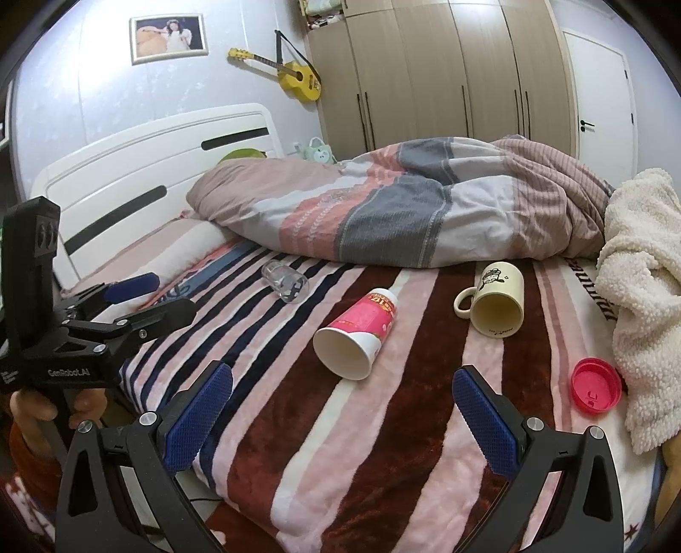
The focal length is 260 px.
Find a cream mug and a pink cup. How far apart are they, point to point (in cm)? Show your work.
Cream mug: at (497, 304), depth ≈ 33.1 cm
Pink cup: at (348, 346), depth ≈ 30.2 cm
Gap in the image plane ≈ 22.3 cm
Depth gap = 33.1 − 30.2 = 2.9 cm
Straight-line distance = √(gap in the image plane² + depth gap²) = √(22.3² + 2.9²) = 22.5 cm
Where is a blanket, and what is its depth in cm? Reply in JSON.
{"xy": [433, 202], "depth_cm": 49.0}
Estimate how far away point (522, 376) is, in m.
0.256
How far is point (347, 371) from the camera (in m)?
0.320
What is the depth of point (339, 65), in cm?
157.0
